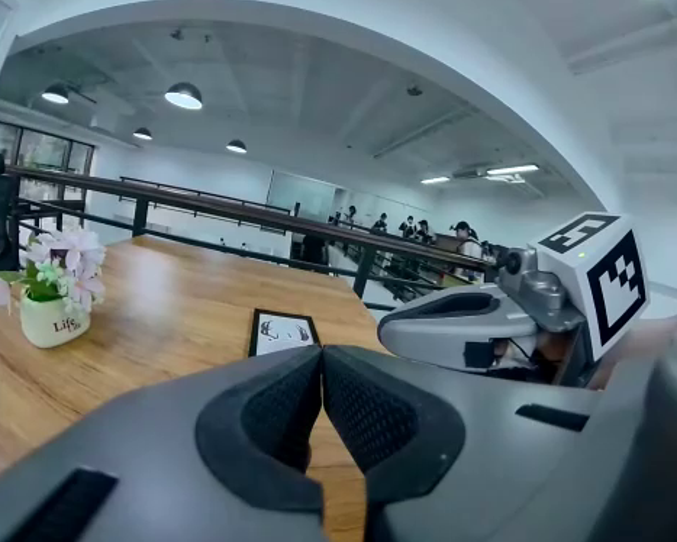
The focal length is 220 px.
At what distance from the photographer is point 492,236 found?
5018mm

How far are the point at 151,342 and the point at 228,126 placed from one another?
612.1 cm

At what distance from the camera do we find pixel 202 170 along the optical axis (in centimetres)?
455.0

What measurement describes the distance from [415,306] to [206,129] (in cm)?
645.8

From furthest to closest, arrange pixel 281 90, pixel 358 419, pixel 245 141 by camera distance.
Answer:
pixel 245 141
pixel 281 90
pixel 358 419

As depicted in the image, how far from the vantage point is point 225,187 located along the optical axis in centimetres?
477.9

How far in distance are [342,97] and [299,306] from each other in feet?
14.650

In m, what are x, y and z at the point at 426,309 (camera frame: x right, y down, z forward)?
(0.071, 0.032, 0.172)

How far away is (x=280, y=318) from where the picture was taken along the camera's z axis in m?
0.550

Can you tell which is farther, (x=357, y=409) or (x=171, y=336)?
(x=171, y=336)

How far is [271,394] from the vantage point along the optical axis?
0.074m

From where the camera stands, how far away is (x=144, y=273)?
1.685 feet

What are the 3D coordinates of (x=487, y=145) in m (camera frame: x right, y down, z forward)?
(3.288, -2.582, 3.792)

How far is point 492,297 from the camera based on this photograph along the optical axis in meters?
0.162

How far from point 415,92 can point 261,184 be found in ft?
13.247

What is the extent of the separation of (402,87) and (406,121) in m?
1.017

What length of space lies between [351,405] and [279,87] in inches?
197.86

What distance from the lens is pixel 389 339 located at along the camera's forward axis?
0.519ft

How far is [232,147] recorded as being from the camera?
4.556 meters

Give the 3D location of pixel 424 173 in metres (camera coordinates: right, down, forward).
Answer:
(2.540, -2.789, 5.802)

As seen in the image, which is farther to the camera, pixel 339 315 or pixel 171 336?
pixel 339 315

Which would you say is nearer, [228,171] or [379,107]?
[379,107]

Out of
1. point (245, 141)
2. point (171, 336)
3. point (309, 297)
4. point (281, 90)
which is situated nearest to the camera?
point (171, 336)
